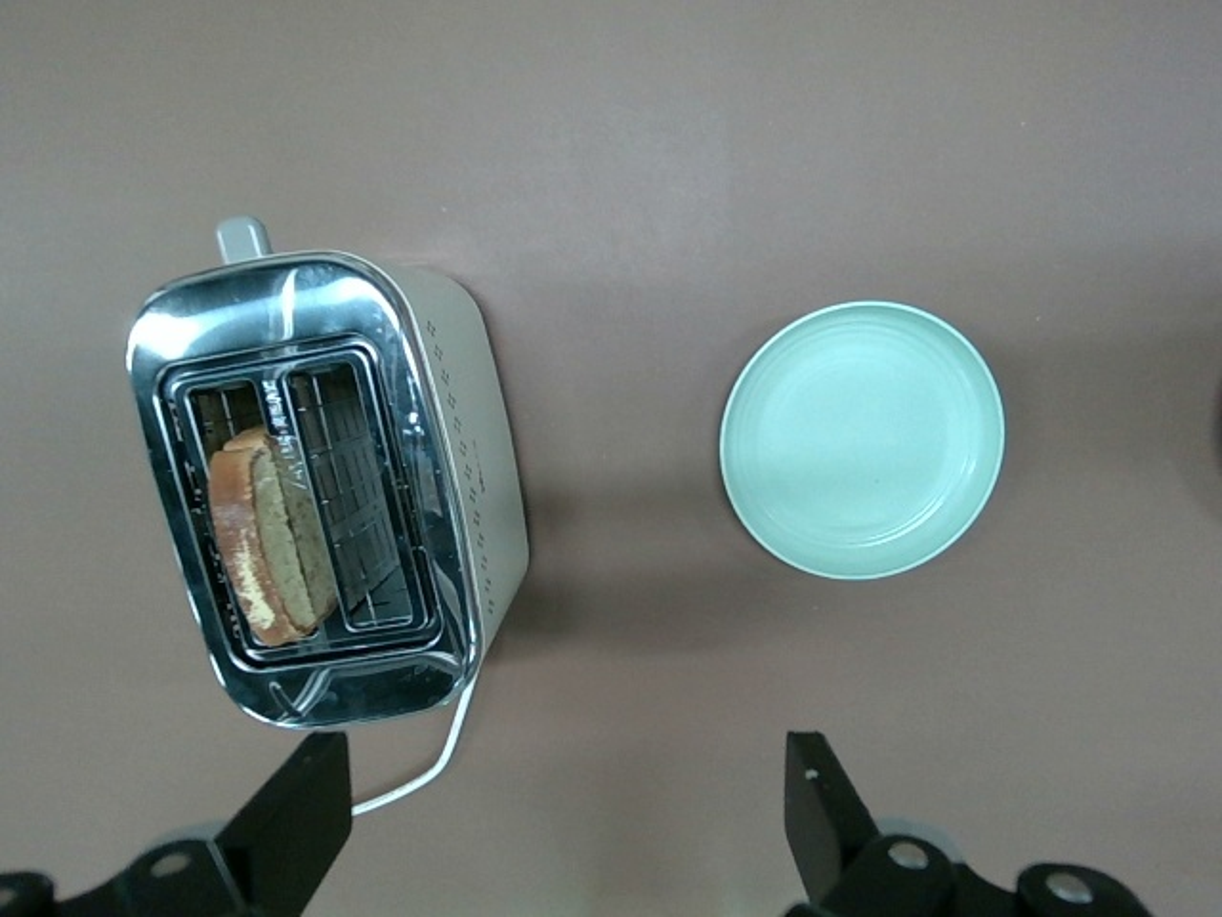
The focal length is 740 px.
- Please estimate how far the pale green plate seen at (863, 425) lies from the toaster seen at (337, 352). (in meters)
- 0.360 meters
- For a two-finger grasp, how wide is the pale green plate, in meters?
- 0.198 meters
- Which one is more in the foreground, the pale green plate or the toaster?
- the toaster
